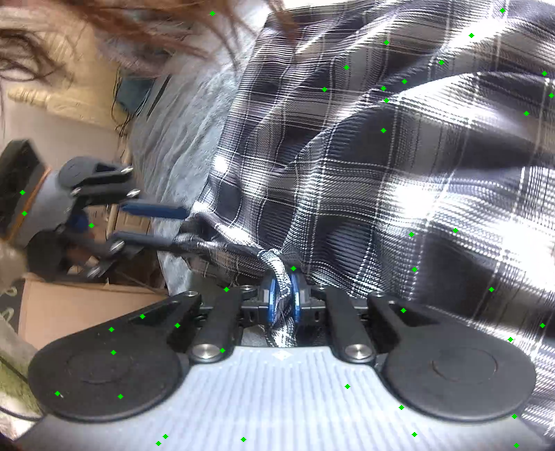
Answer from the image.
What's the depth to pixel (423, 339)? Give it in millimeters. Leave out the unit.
58
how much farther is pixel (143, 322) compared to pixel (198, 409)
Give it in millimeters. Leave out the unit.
30
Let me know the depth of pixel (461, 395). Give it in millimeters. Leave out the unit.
36
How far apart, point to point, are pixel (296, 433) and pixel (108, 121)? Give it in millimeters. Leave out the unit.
1419
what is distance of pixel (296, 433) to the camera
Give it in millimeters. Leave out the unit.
36
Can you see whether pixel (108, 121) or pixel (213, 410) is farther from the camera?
pixel (108, 121)
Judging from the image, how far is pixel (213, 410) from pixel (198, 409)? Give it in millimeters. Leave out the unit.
3
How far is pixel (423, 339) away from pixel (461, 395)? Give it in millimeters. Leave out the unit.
23
